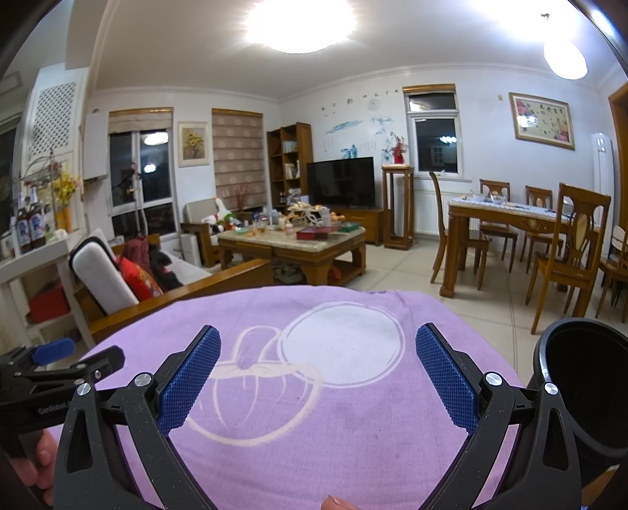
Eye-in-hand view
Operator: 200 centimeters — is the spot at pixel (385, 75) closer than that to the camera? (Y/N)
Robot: N
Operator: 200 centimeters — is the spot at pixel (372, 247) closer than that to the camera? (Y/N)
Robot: N
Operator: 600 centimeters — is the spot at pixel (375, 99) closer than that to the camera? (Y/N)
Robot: Y
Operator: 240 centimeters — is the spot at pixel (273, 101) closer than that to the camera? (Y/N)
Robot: N
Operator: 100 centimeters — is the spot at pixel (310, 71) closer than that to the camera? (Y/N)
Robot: N
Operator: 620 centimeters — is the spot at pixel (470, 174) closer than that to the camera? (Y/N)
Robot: Y
